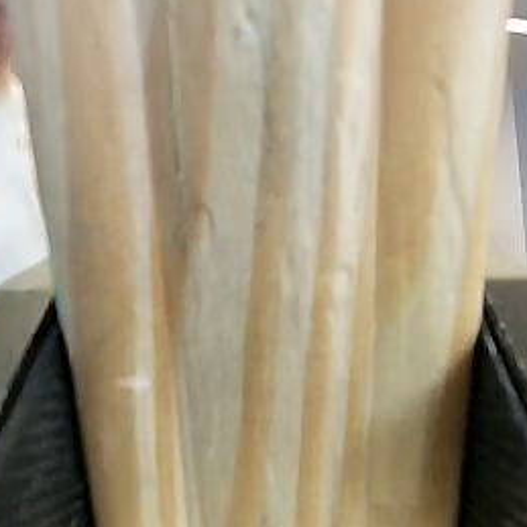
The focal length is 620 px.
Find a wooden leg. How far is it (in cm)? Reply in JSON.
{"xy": [263, 55], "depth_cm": 6.0}
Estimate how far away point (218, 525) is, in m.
0.07
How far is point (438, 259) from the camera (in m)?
0.06
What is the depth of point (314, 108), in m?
0.06
